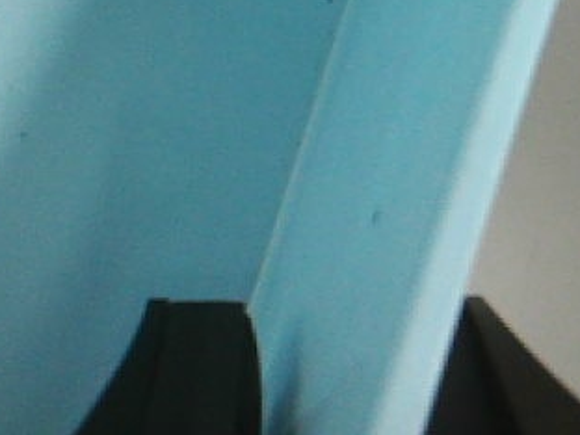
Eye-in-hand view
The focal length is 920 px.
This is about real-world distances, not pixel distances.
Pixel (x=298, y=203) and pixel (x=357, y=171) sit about 46 mm from each other.
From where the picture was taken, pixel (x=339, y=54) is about 194 mm away.
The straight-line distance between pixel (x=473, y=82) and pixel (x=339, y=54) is 102 mm.
